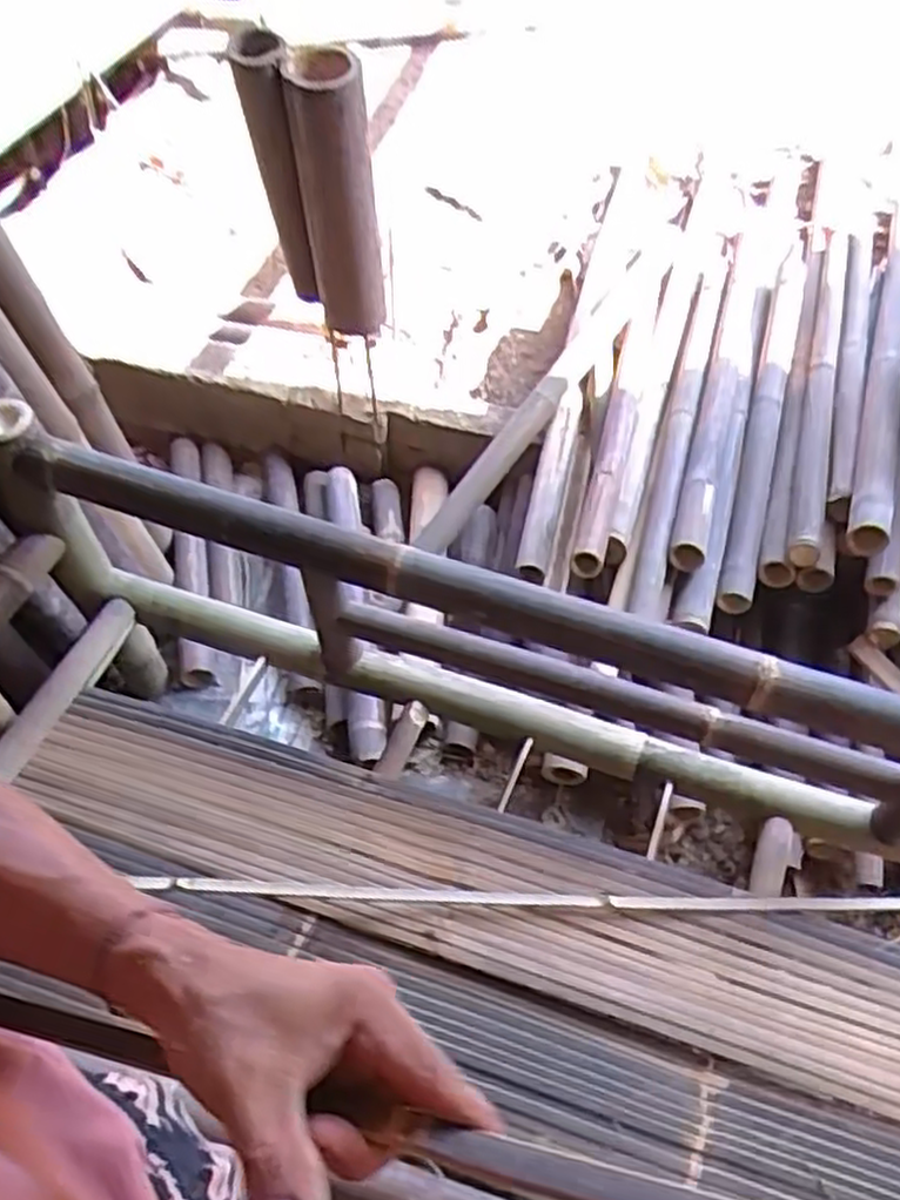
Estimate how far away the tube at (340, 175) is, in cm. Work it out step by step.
Opposite edges: (318, 47), (351, 336)
Real size ≈ 42.2 cm
Size in the image = sqrt((351 - 318)^2 + (336 - 47)^2) = 291 px
Focal length ≈ 870 px
Depth = focal length * real size / size in the image = 870 * 42.2 / 291 = 126.2 cm
